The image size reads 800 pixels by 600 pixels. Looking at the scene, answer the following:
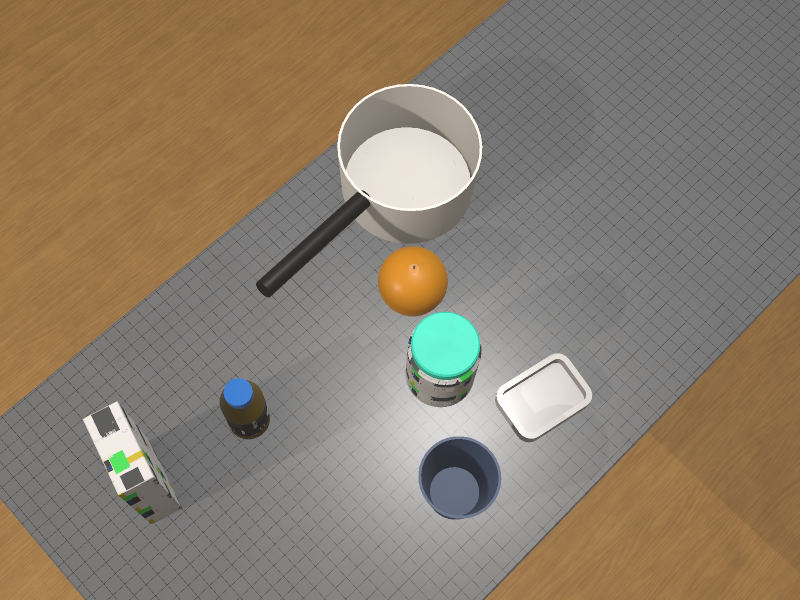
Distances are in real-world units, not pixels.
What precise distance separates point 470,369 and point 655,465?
3.088 ft

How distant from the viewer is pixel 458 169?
4.362ft

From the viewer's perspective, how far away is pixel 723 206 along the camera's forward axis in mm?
1324

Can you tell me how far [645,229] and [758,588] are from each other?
887mm

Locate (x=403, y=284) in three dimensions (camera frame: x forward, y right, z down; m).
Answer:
(1.197, 0.004, -0.018)

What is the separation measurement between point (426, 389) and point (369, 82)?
1.22 metres

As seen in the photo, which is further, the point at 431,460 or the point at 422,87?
the point at 422,87

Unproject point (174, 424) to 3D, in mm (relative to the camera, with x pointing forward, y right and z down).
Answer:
(1204, -257, 142)

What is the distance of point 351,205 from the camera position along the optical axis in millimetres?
1202

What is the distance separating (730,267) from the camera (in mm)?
1293

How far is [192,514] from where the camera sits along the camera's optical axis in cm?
116.7

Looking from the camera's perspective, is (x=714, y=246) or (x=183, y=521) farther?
(x=714, y=246)

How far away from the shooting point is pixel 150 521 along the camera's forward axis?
114.9cm

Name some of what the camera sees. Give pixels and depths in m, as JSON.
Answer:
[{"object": "pot", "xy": [398, 169], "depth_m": 1.327}, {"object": "jar", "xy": [442, 359], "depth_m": 1.120}]

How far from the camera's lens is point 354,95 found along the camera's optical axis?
87.68 inches

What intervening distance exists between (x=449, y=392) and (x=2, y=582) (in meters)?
1.09

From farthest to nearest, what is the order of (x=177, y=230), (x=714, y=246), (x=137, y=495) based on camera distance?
(x=177, y=230), (x=714, y=246), (x=137, y=495)

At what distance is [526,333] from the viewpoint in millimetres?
1255
